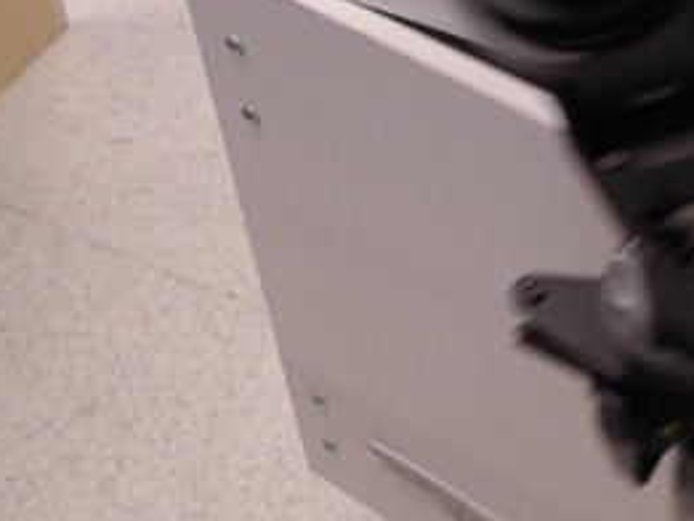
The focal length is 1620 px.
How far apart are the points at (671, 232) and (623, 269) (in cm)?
7.1
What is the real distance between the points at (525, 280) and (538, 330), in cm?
1.9
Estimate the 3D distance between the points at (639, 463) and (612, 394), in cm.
3.6
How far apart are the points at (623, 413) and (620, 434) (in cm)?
1.4
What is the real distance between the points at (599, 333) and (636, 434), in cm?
3.2
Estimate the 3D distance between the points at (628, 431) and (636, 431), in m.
0.004
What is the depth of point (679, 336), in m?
0.364
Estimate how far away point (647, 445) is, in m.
0.453
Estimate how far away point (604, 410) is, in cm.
43.1
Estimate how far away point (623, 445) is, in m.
0.448
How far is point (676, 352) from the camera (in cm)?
37.0
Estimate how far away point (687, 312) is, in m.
0.335
